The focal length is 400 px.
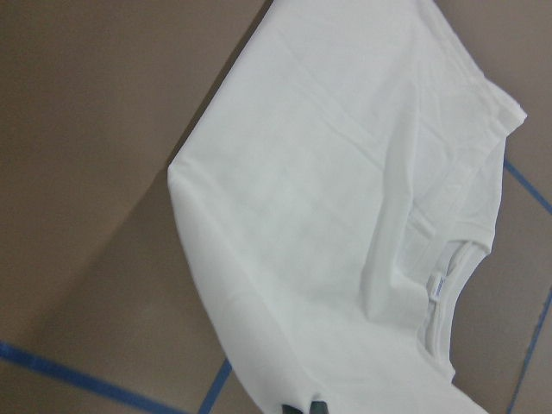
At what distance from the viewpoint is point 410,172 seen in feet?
1.365

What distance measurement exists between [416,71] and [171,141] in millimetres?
277

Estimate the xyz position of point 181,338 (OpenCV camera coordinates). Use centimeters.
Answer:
(-7.4, 10.0, 31.2)

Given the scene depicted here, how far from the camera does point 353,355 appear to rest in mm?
353

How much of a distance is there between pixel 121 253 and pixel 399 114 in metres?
0.302

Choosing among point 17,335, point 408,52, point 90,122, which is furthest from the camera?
point 408,52

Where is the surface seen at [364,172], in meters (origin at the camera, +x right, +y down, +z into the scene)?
(0.087, -0.037, 0.396)

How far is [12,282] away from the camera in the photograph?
26.8 centimetres

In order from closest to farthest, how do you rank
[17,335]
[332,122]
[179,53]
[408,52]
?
[17,335] < [179,53] < [332,122] < [408,52]

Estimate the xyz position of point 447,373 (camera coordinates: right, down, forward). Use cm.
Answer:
(17.3, 16.6, 40.7)

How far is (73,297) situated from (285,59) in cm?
26.5

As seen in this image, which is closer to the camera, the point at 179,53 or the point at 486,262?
the point at 179,53

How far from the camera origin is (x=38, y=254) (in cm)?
27.5

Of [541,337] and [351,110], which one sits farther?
[541,337]

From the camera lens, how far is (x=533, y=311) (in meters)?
0.484

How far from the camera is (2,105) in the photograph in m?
0.273

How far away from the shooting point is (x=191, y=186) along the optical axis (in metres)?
0.313

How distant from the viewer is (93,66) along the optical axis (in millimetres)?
302

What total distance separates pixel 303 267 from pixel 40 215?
0.210m

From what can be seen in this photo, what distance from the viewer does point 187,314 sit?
1.033 feet

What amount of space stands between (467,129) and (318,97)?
20.1cm

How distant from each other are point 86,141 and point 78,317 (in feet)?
0.416

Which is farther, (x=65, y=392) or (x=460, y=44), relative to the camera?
(x=460, y=44)
